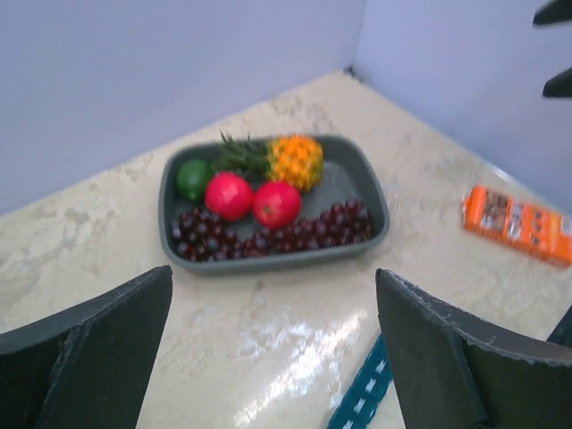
to reach the teal pill-organiser strip at (356, 410) do the jaws go right?
Yes.
How far does the arm still need to advance before the fingertips are even with the teal pill-organiser strip at (356, 410)?
Approximately 0.022 metres.
